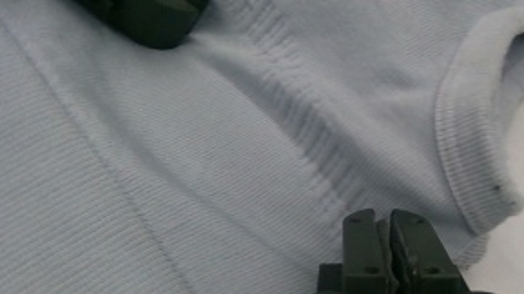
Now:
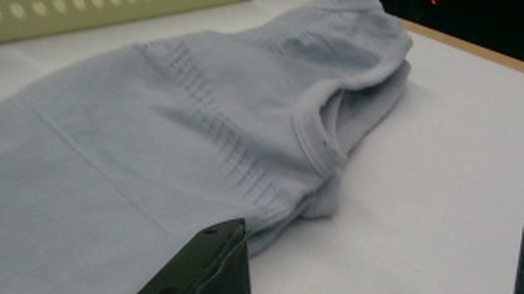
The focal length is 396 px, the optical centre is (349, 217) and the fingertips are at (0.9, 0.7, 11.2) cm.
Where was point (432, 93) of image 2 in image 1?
out of view
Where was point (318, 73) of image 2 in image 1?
[476, 2]
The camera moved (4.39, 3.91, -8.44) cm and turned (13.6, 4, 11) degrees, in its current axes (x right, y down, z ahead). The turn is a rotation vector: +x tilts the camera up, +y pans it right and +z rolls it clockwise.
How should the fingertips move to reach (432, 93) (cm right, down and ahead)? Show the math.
In image 1: out of view, so can't triangulate
Depth ≈ 34.0 cm
Right of the camera = (x - centre x) × depth / focal length = (432 - 349) × 34.0 / 396 = 7.1 cm
Down from the camera = (y - centre y) × depth / focal length = (93 - 217) × 34.0 / 396 = -10.6 cm
From the fingertips = (right, down, depth) - fingertips = (7.1, -10.6, 34.0) - (0.9, 0.7, 11.2) = (6.2, -11.3, 22.8) cm
Between the fingers? no
